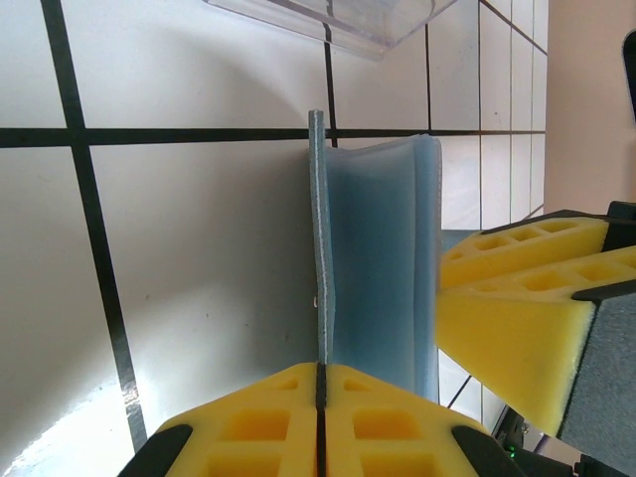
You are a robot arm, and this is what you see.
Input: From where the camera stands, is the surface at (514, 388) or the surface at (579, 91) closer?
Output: surface at (514, 388)
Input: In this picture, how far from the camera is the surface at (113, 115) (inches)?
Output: 3.8
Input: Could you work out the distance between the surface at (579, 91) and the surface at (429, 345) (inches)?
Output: 23.4
